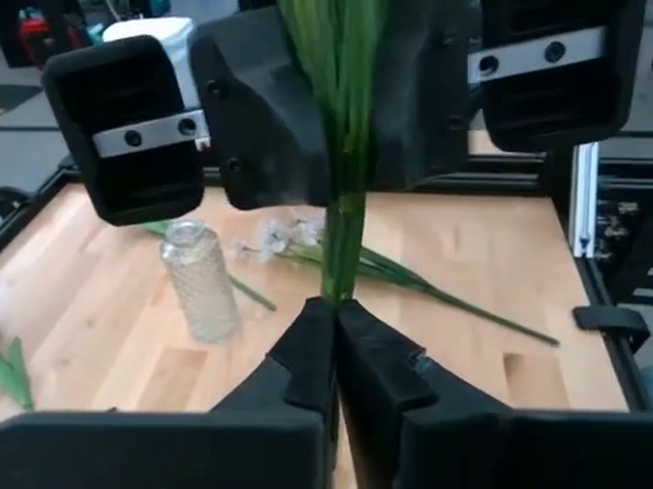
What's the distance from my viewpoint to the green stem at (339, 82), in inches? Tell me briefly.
Relative to the camera, the green stem at (339, 82) sits at a depth of 4.0 in.
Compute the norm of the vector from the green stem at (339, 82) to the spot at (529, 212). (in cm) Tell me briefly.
The straight-line distance between the green stem at (339, 82) and the spot at (529, 212) is 53.6 cm.
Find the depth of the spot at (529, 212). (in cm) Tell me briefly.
The spot at (529, 212) sits 57.5 cm from the camera.
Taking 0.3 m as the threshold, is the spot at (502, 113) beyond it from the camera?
no
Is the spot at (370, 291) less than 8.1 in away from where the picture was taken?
no
